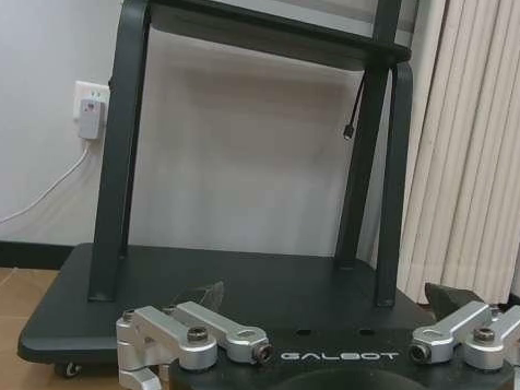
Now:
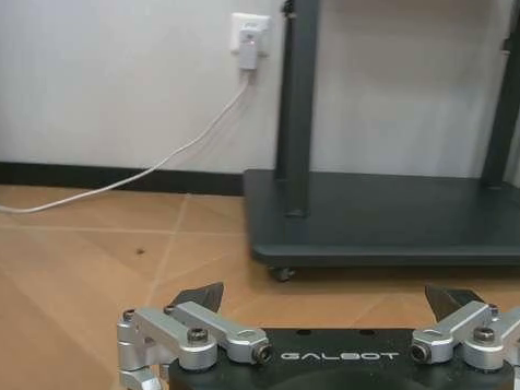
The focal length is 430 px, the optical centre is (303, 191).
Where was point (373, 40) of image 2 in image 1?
[225, 117]
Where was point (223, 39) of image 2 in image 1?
[65, 107]
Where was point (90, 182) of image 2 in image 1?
out of view
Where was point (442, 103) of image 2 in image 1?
[299, 181]
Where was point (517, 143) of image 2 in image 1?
[372, 223]
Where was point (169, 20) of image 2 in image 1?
[2, 82]
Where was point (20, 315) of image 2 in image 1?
out of view
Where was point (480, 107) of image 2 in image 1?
[336, 187]
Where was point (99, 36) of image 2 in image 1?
out of view
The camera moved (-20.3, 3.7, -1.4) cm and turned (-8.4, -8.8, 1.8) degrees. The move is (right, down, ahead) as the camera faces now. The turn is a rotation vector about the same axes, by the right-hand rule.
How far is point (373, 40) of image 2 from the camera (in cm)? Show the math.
Match in image 1: (225, 117)
Lens distortion: small
Corrected for the turn = (225, 117) rotated by (8.4, 8.8, -1.8) degrees = (287, 53)
Disparity in x = 287 − 373 = -86 px
Pixels from centre = 287 − 303 = -16 px
Depth = (focal length × move right − pixels from centre × move ahead) / disparity = (430 × (-20.3) − (-16) × (-1.4)) / (-86) = (-8729 − 22.4) / (-86) = -8751.4 / (-86) = 101.8 cm
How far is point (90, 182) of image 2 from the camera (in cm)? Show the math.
Match in image 1: out of view, so can't triangulate
Depth by eye ≈ 103.1 cm
